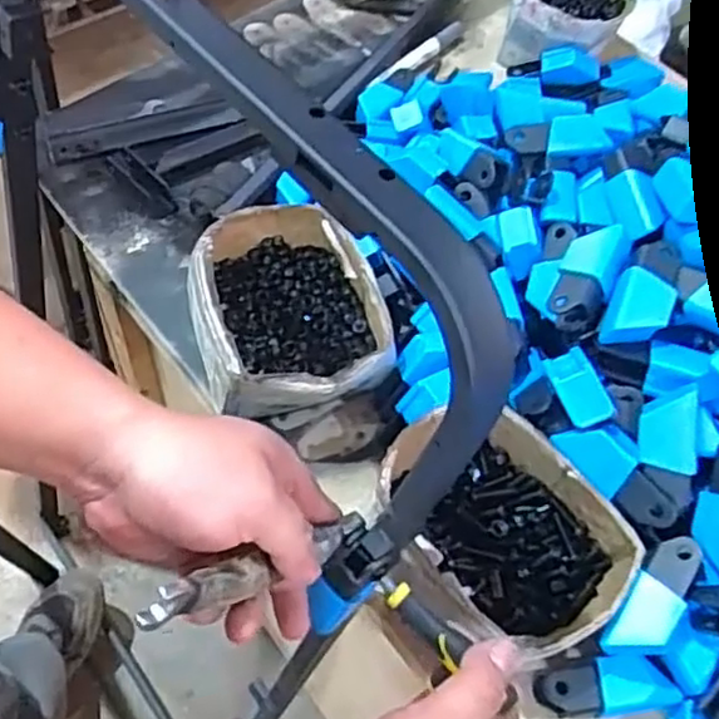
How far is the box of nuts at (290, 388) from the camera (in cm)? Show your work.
Endpoints: (288, 205), (288, 414)
True size ≈ 16.8 cm
Size in the image = 414 - 205 = 209 px
Focal length ≈ 800 px
Distance = focal length × true size / size in the image = 800 × 16.8 / 209 = 64.3 cm
